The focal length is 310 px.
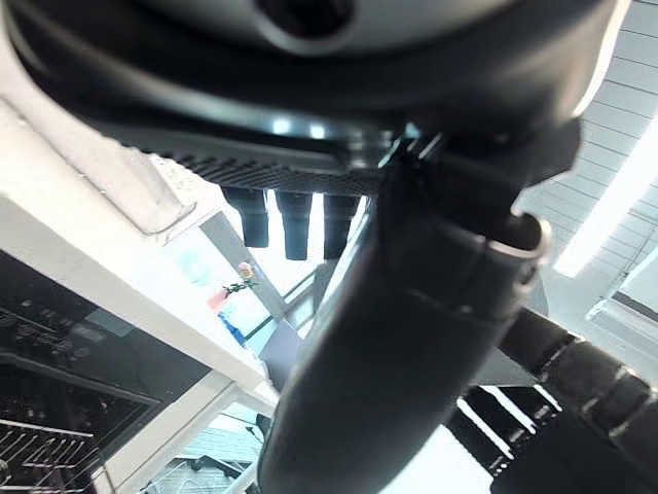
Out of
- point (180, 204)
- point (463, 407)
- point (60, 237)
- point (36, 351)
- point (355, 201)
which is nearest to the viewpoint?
point (355, 201)

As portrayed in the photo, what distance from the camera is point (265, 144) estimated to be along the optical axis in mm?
55

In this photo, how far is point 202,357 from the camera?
0.474 metres

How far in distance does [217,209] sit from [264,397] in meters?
0.603

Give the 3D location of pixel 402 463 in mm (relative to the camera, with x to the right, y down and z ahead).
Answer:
(14, 47, 72)

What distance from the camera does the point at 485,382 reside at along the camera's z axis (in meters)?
0.195

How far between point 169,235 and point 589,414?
41.13 inches

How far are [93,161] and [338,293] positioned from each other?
2.949 ft

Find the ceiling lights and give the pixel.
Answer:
(617, 197)

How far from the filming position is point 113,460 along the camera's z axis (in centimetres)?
54.7

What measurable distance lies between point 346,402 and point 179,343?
429 millimetres

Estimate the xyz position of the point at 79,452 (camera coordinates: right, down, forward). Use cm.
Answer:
(-41.4, 30.5, 48.4)

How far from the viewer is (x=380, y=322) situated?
0.061 metres

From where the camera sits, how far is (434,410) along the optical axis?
0.063 m

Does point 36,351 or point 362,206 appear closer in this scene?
point 362,206

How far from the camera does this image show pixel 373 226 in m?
0.062

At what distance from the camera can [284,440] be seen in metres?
0.084

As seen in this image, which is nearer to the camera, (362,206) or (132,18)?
(132,18)
